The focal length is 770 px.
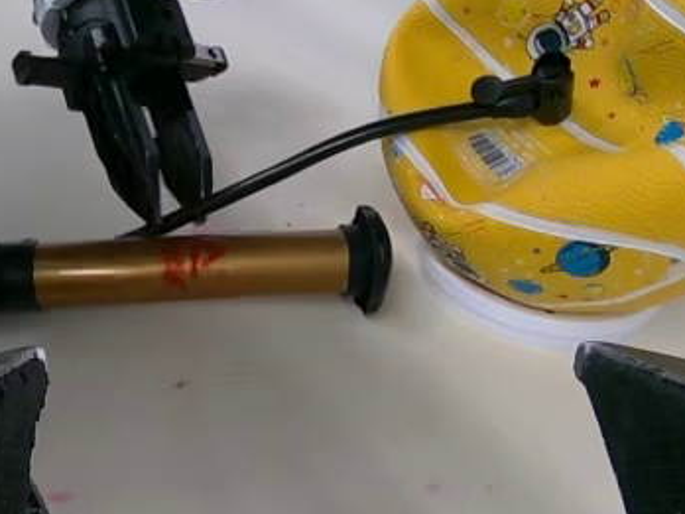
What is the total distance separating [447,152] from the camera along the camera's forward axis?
32.7cm

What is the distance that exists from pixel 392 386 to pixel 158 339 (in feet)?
0.325

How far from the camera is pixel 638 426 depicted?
9.2 cm

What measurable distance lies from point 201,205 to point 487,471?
0.163 metres

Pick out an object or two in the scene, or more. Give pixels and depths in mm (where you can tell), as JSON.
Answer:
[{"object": "needle", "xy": [554, 91]}, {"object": "hose", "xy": [304, 160], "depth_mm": 340}, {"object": "ball", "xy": [615, 93], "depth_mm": 317}]

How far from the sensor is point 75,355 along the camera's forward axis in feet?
1.010

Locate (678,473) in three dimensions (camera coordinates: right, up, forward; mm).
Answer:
(35, -23, 84)

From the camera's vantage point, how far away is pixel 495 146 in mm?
327

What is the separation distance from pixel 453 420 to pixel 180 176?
159 millimetres

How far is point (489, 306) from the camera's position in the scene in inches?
13.67

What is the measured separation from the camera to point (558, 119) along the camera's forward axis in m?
0.323

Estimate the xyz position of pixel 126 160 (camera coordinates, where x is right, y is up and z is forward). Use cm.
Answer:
(-9.3, 4.2, 32.8)

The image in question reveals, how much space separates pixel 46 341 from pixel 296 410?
0.363 feet

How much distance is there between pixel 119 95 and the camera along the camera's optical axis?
32.5 cm

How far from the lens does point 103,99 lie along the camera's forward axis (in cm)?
32.3
